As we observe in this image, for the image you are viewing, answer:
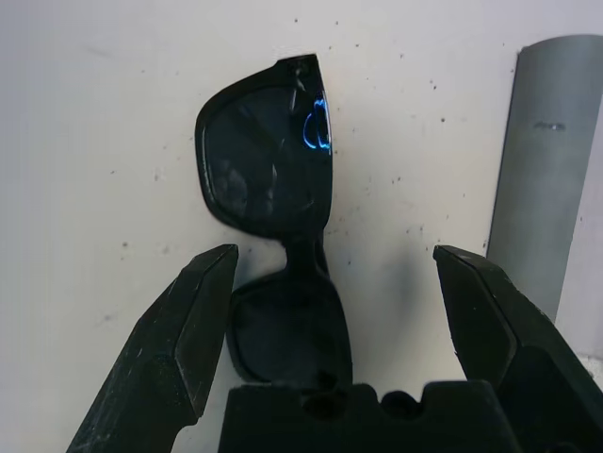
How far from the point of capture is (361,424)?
0.057 meters

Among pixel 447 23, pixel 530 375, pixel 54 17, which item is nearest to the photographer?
pixel 530 375

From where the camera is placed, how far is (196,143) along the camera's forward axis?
0.141 meters

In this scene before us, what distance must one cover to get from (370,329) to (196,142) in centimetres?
11.9

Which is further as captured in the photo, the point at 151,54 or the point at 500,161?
the point at 500,161

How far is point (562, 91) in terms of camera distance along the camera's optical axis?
14.9 centimetres

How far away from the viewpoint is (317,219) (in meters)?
0.141

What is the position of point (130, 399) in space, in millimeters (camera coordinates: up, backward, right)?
(-31, -66, -30)

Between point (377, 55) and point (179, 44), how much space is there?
0.079 metres

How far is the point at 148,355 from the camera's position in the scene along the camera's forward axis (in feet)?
0.241

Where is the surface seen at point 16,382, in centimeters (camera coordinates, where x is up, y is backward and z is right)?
(-6.6, -15.6, -12.1)

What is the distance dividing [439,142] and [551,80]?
0.160 ft

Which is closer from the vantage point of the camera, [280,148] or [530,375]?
[530,375]

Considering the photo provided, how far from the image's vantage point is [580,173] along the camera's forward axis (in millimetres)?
154

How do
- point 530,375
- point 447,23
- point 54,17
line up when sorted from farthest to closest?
point 447,23 → point 54,17 → point 530,375

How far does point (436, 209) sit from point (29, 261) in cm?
17.6

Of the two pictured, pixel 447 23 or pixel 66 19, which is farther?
pixel 447 23

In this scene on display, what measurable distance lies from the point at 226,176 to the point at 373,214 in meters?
0.069

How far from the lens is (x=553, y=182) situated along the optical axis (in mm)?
155

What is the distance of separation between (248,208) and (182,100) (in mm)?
49

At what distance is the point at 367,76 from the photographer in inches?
6.07

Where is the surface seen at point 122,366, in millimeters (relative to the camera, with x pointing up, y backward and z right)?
(-27, -72, -34)

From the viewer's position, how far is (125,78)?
0.137m
